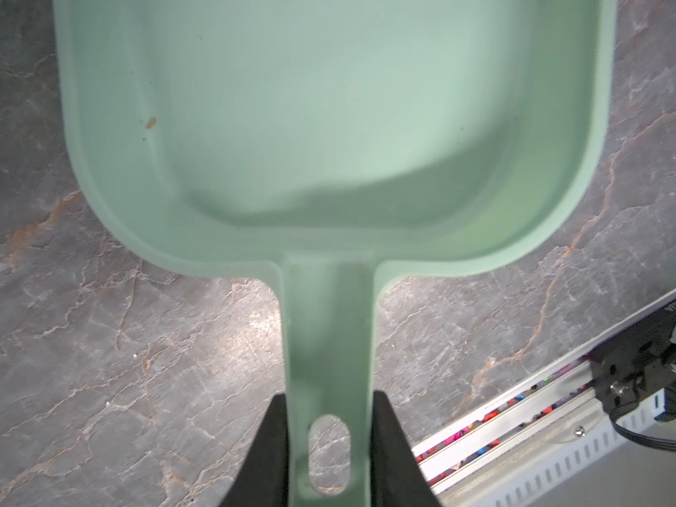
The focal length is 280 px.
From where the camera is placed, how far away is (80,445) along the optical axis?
0.168 metres

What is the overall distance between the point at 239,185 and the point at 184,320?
10.5 cm

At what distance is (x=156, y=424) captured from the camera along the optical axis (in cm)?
17.7

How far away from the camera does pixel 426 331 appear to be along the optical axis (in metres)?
0.211

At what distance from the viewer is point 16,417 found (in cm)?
15.6

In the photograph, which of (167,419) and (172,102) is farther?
(167,419)

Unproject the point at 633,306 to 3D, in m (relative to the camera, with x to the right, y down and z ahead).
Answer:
(0.250, 0.042, 0.258)

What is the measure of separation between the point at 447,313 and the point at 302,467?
0.523 feet

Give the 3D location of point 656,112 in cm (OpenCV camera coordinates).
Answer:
(22.7, -9.5, 21.5)

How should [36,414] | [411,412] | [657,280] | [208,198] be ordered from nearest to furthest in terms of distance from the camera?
[208,198] → [36,414] → [411,412] → [657,280]

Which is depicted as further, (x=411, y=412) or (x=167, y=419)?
(x=411, y=412)

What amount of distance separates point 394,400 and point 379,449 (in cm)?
16.1

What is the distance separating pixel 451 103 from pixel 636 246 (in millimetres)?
250

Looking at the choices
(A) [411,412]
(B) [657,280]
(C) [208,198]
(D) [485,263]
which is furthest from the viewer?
(B) [657,280]

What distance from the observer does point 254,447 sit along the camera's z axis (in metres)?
0.069

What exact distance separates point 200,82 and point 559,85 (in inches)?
4.30

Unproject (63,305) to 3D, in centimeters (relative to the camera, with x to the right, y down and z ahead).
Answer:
(-15.1, 2.7, 14.8)

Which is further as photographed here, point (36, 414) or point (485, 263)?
point (36, 414)

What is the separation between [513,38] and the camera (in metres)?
0.091

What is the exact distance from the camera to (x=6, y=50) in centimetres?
11.9

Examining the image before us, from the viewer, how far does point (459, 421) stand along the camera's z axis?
0.796ft

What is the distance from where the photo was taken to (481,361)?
0.230 meters

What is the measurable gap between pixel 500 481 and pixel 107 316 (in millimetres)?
340
